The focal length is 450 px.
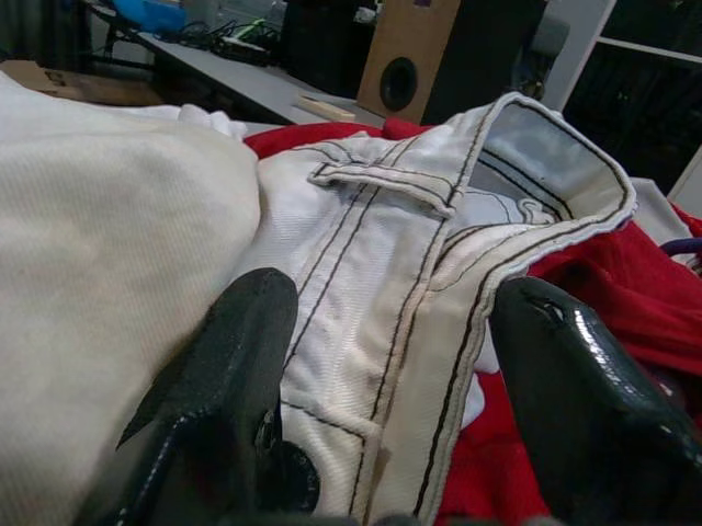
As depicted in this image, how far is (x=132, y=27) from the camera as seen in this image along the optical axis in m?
1.011

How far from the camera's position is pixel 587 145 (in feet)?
0.616

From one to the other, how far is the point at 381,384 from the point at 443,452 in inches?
0.88

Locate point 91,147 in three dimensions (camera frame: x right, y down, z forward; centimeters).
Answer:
(-5.0, -2.2, 8.4)

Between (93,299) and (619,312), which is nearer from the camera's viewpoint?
(93,299)

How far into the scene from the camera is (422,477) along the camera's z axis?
3.53 inches

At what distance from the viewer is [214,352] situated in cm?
6.8

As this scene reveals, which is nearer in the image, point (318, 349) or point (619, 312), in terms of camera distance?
point (318, 349)

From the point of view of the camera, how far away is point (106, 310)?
0.251 ft

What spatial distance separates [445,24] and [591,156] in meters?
0.759

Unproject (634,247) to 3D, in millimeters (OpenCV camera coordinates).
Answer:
(124, -8, 195)

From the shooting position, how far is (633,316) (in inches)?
6.35

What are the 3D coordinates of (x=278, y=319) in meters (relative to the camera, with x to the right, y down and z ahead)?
(-0.015, 0.010, 0.086)

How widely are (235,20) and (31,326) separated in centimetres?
120.1

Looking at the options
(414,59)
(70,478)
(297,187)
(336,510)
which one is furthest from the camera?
(414,59)

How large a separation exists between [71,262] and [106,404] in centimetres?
2.6

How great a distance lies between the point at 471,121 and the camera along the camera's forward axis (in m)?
0.171

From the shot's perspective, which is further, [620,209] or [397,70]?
[397,70]

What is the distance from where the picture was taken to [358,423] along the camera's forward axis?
3.89 inches

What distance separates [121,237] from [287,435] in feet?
0.172

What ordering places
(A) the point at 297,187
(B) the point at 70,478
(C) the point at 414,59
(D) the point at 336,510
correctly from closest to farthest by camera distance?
(B) the point at 70,478
(D) the point at 336,510
(A) the point at 297,187
(C) the point at 414,59

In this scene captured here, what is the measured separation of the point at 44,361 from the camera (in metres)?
0.067
